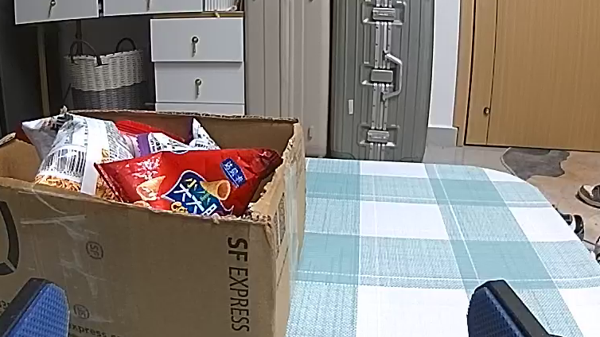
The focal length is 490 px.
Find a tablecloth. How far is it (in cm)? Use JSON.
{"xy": [405, 236], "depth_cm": 41.1}
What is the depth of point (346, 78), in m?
1.77
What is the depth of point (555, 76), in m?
2.23
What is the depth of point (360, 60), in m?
1.74
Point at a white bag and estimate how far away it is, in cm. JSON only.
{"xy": [71, 153], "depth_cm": 27.0}
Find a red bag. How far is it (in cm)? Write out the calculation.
Location: (190, 184)
Opposite edges: (106, 182), (259, 182)
Span in the image = 259 - 106 = 153 px
Real span: about 8.3 cm
Depth = focal length * real span / span in the image = 490 * 8.3 / 153 = 26.6 cm
